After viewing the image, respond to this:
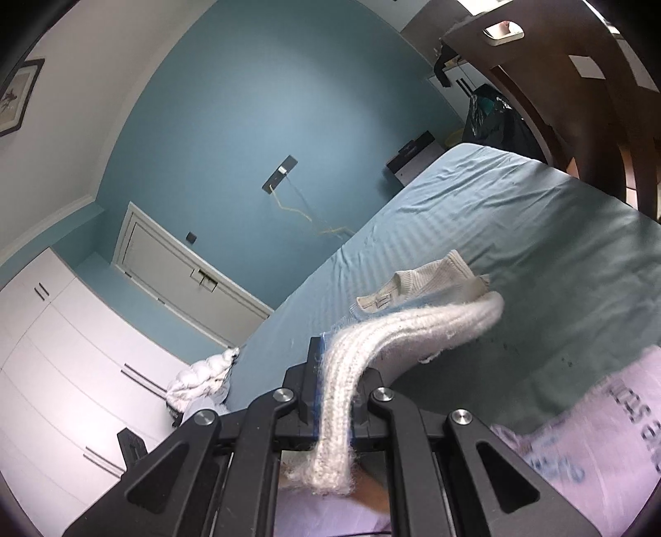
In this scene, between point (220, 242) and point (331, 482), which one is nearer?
point (331, 482)

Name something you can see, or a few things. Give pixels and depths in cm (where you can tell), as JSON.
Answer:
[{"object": "bed sheet", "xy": [536, 231], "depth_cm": 27.2}, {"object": "small sweater", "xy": [412, 322]}]

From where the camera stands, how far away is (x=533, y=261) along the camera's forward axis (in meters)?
0.262

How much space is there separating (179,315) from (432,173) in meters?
2.529

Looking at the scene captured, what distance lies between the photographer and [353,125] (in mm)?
1425

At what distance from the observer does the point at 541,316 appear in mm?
209

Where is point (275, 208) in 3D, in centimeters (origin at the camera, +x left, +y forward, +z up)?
(39.0, 175.7, 54.2)

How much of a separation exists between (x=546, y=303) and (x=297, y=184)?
5.510ft

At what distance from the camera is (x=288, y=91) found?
1.299 metres

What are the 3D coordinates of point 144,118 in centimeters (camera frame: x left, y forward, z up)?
(143.2, 125.5, 127.8)

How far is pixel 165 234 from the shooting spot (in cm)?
179.4

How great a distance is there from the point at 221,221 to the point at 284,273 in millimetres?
657

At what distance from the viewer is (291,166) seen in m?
1.591

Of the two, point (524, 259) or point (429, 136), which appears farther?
point (429, 136)

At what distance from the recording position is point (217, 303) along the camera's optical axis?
218.1 cm

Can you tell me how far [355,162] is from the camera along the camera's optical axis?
1.564 metres

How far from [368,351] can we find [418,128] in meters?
1.773

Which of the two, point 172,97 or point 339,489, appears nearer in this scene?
point 339,489
